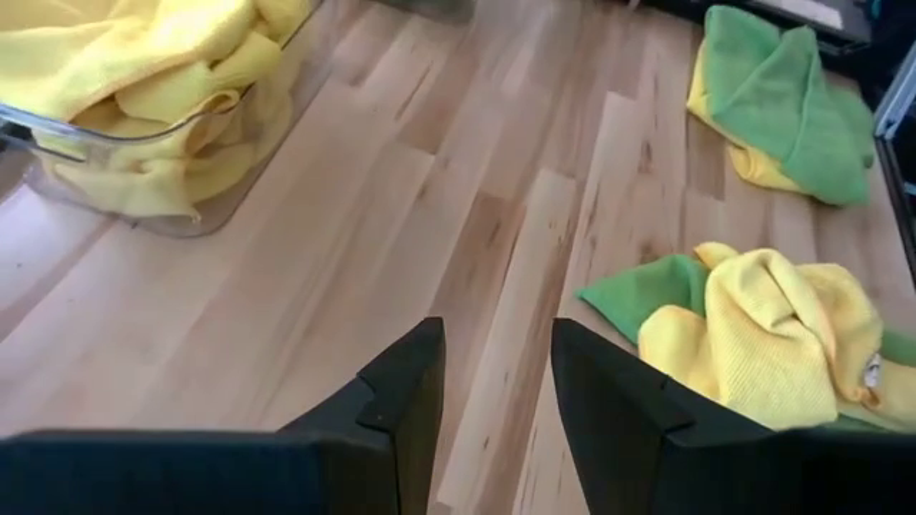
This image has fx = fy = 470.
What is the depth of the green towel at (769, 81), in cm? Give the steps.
True size ~ 21.9 cm
Endpoints: (705, 33), (871, 158)
Apparent size = sqrt((871 - 705)**2 + (158 - 33)**2) = 208 px
Depth = focal length * true size / apparent size = 470 * 21.9 / 208 = 49.5 cm
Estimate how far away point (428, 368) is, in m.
0.08
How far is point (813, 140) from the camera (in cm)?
46.1
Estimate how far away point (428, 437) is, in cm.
8.2
